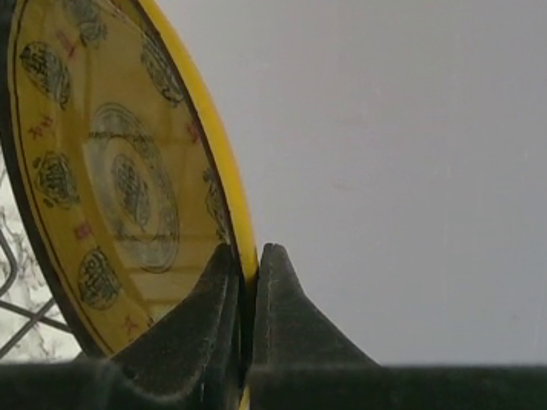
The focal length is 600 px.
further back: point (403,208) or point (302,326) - point (403,208)
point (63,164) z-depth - 8.2 inches
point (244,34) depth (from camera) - 14.4 inches
